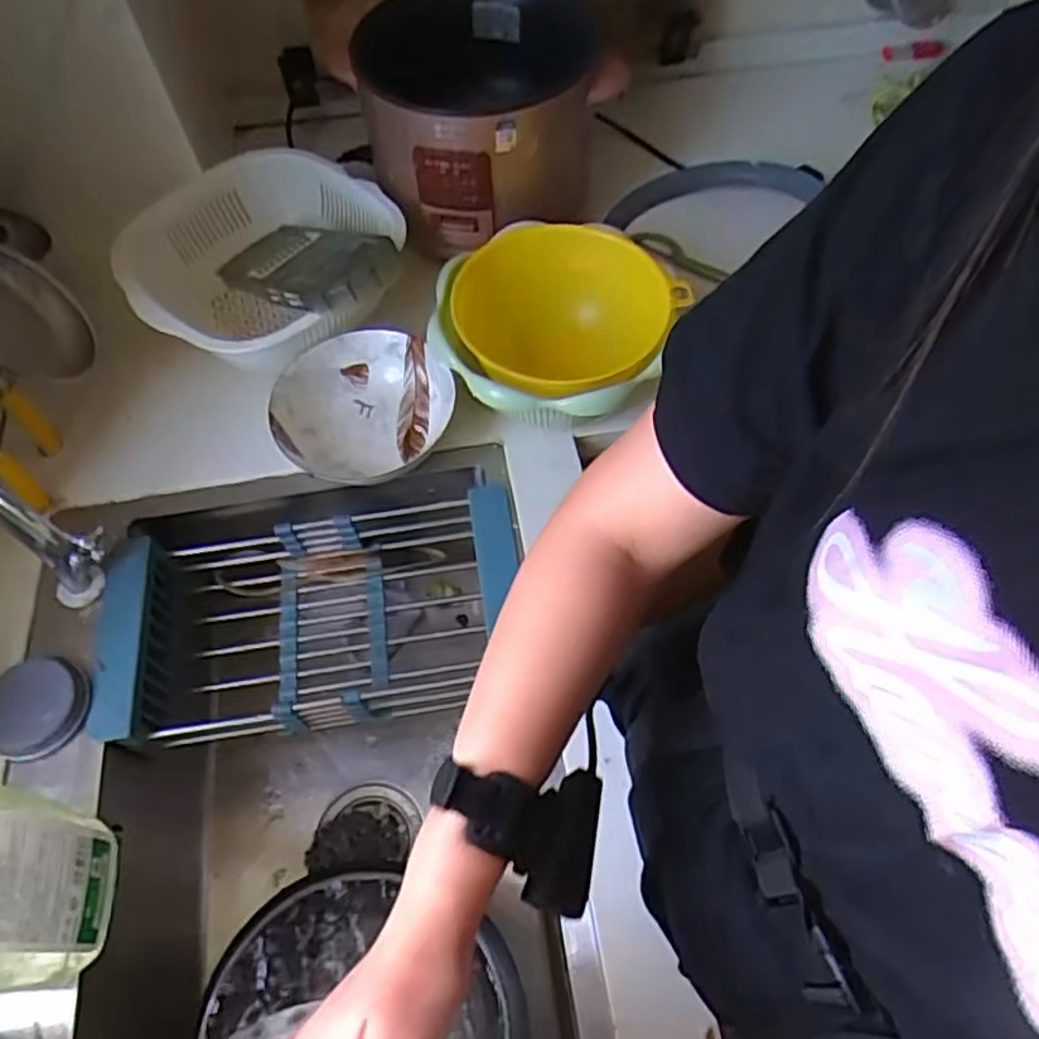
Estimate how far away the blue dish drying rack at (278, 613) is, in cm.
71.7
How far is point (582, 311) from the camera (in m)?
0.702
